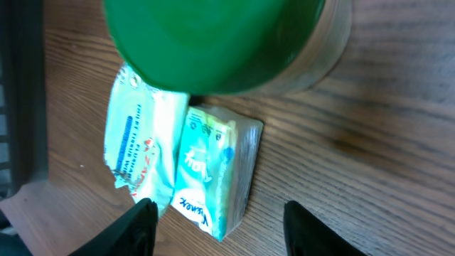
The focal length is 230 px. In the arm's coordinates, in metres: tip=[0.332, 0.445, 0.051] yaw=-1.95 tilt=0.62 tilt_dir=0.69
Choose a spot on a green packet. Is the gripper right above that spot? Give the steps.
Green packet: pixel (220, 134)
Spot straight below the gripper: (274, 172)
Gap right in the image ≈ -0.021 m
Gap up in the image ≈ 0.026 m
Image right, in the arm's axes = (cos(yaw), sin(yaw)) = (cos(-1.95), sin(-1.95)) = (-0.370, -0.929)
Image up, in the arm's axes = (-sin(yaw), cos(yaw)) = (0.929, -0.370)
Move = gap right × image right + gap up × image up = -0.021 × (-0.370, -0.929) + 0.026 × (0.929, -0.370) = (0.032, 0.010) m
Target = tip + move = (0.332, 0.445) + (0.032, 0.010) = (0.364, 0.455) m
Distance to move = √(0.032² + 0.010²) = 0.034 m
Lined up (within 0.02 m)? 0.034 ≥ 0.02, so no
